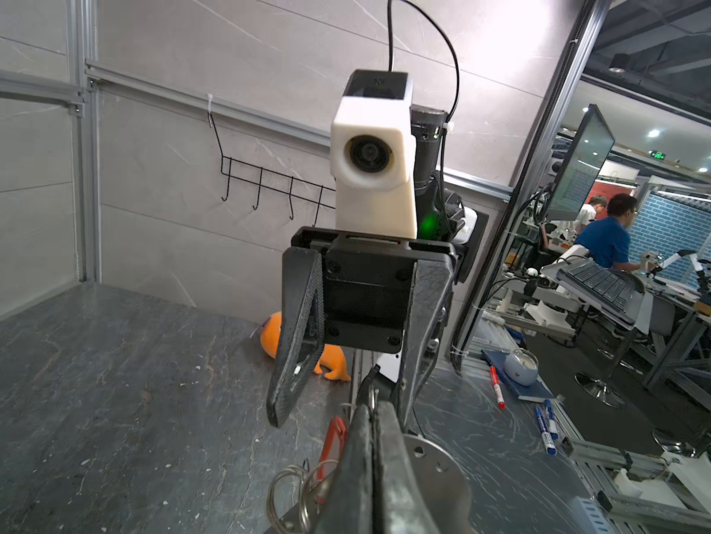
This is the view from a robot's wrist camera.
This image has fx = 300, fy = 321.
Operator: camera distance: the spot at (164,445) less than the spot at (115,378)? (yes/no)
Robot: yes
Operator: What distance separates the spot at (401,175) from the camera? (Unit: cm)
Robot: 14.0 cm
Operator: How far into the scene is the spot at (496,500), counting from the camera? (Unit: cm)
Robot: 53.9 cm
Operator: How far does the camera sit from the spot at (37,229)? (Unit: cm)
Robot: 69.7 cm
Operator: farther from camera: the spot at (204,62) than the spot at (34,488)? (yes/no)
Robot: yes
